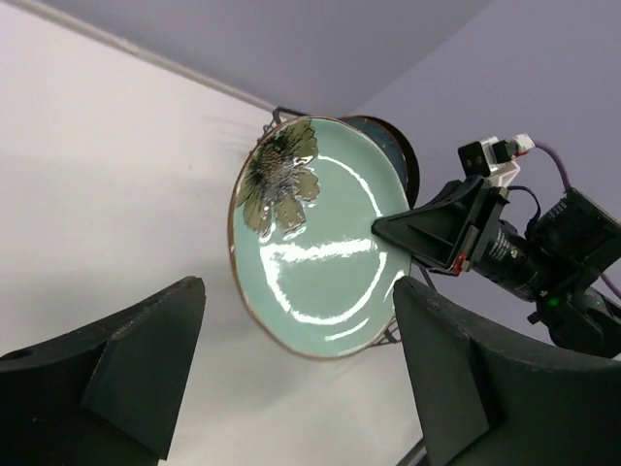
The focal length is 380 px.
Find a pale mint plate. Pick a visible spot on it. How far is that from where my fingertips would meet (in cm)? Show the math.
Where the fingertips would meet: pixel (298, 279), depth ≈ 14.9 cm
Pale mint plate: pixel (315, 277), depth ≈ 30.2 cm
Forward = object depth − fingertip depth = 30.2 − 14.9 = 15.3 cm
Right of the fingertips ≈ 0.8 cm
Down from the fingertips ≈ 1.5 cm
Distance = √(forward² + right² + down²) = √(15.3² + 0.8² + 1.5²) = 15.4 cm
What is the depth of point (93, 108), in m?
0.46
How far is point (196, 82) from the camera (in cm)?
66.5
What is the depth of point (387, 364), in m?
0.68
